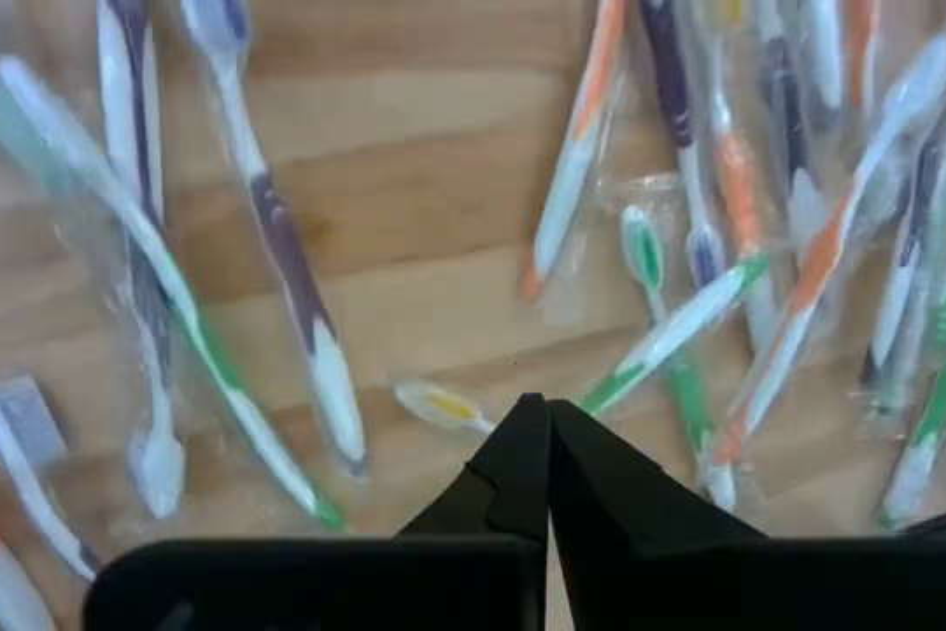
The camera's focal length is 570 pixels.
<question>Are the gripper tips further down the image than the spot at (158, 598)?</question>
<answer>no</answer>
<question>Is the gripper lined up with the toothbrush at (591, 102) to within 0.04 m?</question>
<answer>no</answer>
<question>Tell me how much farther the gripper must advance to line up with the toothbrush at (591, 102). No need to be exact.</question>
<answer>approx. 11 cm</answer>
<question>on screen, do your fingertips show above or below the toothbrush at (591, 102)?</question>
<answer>below</answer>
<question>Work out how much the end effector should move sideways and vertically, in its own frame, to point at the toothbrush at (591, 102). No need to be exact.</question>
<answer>right 2 cm / up 6 cm</answer>
